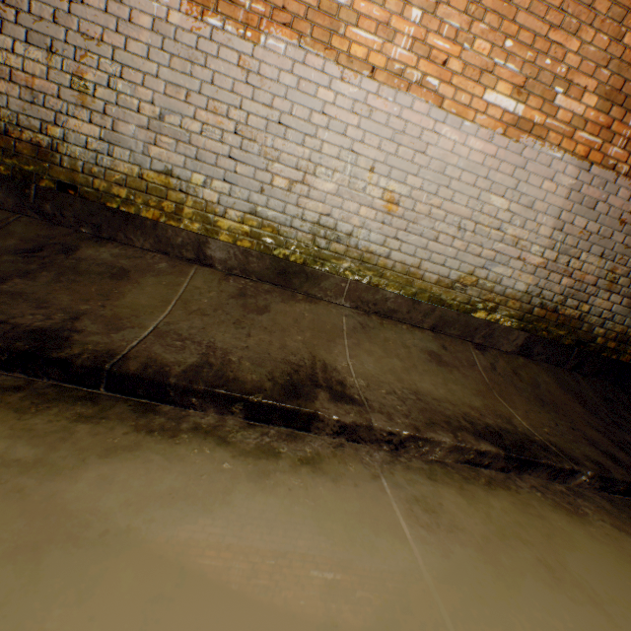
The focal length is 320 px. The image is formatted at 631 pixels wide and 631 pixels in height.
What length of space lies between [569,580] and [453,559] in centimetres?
47

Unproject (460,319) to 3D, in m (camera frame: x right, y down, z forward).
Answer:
(1.39, 0.04, 3.01)

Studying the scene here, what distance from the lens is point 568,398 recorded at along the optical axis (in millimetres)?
2809

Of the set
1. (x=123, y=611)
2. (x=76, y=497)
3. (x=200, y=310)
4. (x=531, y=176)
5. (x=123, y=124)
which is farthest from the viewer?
(x=531, y=176)

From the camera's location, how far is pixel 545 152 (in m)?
2.83

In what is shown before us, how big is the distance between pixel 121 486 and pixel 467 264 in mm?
3058

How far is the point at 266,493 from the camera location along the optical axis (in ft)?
3.60

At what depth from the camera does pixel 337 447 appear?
150 centimetres

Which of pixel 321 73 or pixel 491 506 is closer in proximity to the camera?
pixel 491 506

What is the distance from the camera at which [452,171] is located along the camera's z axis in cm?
278

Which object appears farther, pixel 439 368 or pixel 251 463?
pixel 439 368

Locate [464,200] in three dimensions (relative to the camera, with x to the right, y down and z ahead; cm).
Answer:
(135, -104, 286)

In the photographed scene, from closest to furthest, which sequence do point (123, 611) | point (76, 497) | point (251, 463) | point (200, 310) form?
point (123, 611) < point (76, 497) < point (251, 463) < point (200, 310)

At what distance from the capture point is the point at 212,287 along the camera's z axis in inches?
93.9

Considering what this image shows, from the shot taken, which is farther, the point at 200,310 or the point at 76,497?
the point at 200,310

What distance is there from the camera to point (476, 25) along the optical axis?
2488mm

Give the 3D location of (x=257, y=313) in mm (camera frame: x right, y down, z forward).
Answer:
(-427, -18, 2336)

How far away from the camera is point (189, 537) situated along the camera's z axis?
866mm

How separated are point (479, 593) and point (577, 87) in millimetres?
3727

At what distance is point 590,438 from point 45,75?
4.75 meters

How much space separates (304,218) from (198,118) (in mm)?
1100

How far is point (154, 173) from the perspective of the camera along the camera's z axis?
8.21 ft

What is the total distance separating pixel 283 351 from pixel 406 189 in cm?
183
